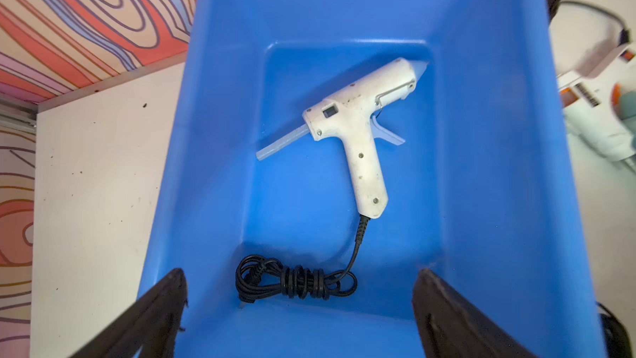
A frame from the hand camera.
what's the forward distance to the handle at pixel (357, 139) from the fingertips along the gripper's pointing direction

About 19.2cm along the axis.

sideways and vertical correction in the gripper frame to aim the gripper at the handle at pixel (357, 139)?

The in-plane displacement from the gripper axis to the handle at pixel (357, 139) amounts to 7.0cm right and 3.0cm down.

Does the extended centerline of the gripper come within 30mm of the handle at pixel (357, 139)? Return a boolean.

false

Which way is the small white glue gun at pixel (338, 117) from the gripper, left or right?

It's right for the small white glue gun at pixel (338, 117).

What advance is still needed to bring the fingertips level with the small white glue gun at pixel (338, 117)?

20.6cm more.

